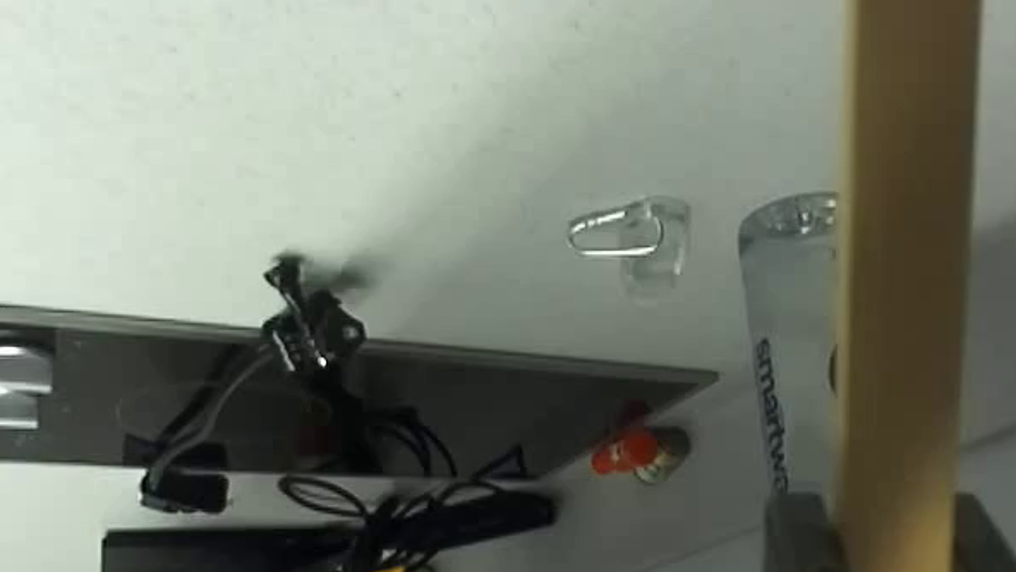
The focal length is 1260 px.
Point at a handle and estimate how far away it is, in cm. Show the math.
Pixel: (913, 189)
Endpoints: (839, 269), (968, 275)
Span in the image = sqrt((968 - 839)**2 + (275 - 269)**2) = 129 px
Actual span ~ 1.4 cm
Distance = focal length * actual span / span in the image = 1260 * 1.4 / 129 = 13.7 cm
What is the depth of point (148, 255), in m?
0.67
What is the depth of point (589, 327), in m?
0.83
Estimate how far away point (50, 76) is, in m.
0.50
